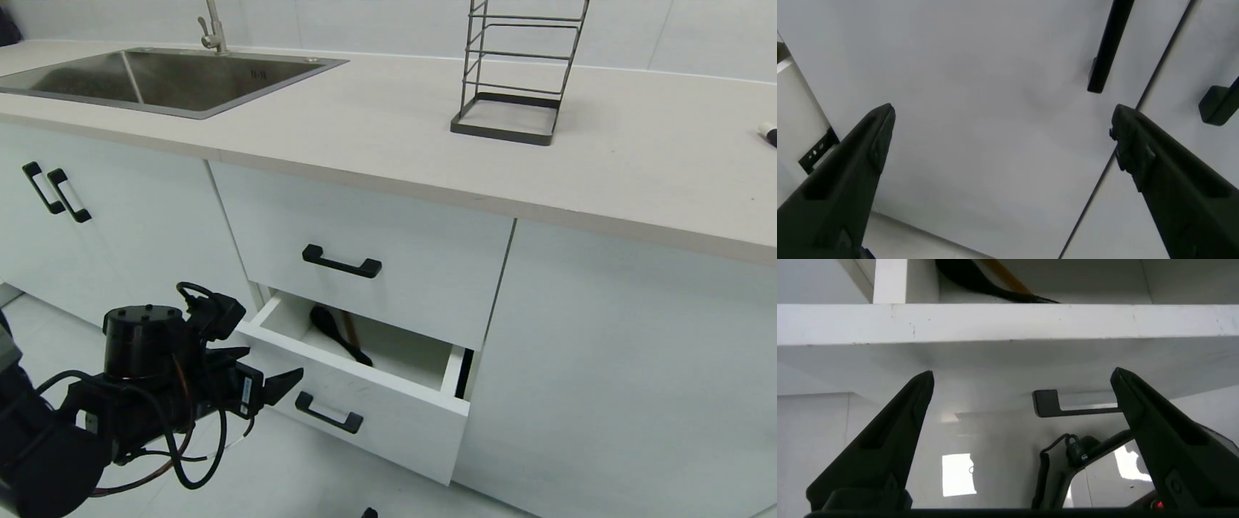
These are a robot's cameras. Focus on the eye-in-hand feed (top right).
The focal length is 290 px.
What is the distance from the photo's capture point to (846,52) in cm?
29.1

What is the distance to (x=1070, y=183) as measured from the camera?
1.119ft

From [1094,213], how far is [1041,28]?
0.249m

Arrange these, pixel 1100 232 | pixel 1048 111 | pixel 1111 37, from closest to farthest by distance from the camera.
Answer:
pixel 1111 37 → pixel 1048 111 → pixel 1100 232

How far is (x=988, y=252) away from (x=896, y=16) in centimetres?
49.3

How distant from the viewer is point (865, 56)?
0.941 feet

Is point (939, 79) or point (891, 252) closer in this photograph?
point (939, 79)

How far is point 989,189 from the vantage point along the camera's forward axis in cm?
40.6

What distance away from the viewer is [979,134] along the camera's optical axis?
1.069 feet

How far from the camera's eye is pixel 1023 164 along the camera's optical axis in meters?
0.343

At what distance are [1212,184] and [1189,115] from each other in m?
0.173

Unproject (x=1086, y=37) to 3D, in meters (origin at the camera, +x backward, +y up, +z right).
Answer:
(-0.212, 0.067, 0.056)

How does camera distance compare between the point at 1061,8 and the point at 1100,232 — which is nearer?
the point at 1061,8

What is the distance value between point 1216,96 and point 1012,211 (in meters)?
0.301

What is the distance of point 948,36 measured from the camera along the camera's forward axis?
24.1 cm

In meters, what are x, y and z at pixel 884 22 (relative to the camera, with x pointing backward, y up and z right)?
(-0.248, 0.096, -0.111)

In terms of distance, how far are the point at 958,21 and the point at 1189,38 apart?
0.163 m

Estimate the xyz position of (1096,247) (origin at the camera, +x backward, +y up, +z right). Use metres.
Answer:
(-0.428, -0.169, 0.124)

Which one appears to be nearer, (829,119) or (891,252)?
(829,119)

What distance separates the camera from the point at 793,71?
0.360 meters

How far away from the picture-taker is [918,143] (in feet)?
1.241

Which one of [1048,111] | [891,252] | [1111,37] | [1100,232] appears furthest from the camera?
[891,252]

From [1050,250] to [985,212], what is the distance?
12.4 centimetres
